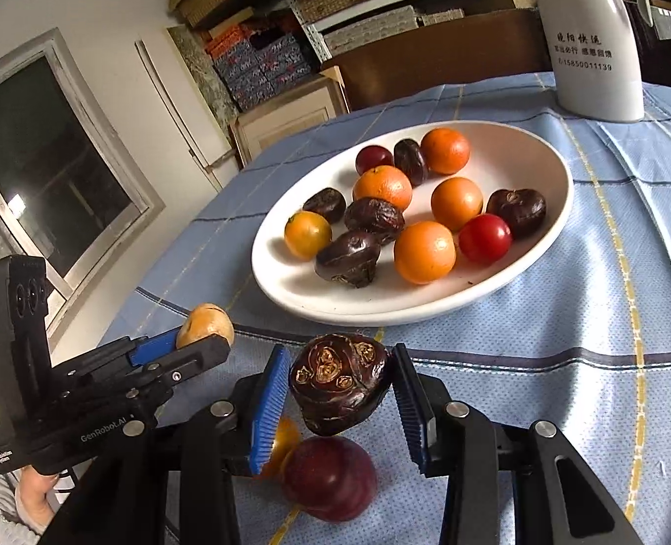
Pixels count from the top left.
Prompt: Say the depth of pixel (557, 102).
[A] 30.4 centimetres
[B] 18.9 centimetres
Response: A

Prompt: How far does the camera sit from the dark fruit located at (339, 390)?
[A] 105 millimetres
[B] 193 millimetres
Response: A

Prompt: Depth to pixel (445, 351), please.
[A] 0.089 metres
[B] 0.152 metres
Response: B

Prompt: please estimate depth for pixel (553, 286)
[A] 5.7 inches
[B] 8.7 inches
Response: A

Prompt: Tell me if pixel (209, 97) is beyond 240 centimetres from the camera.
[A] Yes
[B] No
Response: B

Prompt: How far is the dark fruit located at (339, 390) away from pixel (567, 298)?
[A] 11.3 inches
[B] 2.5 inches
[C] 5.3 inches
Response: C

